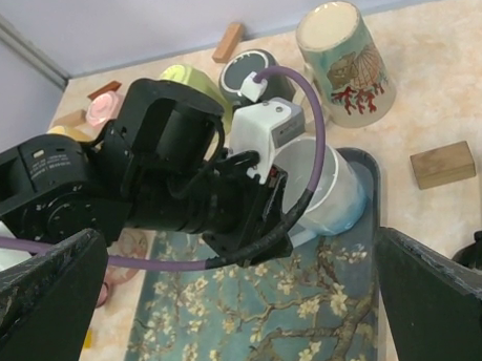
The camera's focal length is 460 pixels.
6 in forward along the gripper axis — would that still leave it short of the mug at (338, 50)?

Yes.

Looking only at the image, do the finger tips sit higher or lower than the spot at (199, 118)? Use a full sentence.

The finger tips are lower in the image.

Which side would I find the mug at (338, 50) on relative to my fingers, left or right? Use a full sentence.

Horizontally, the mug at (338, 50) is offset from the gripper to the right.

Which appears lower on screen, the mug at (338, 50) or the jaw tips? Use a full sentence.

The jaw tips are lower in the 2D image.

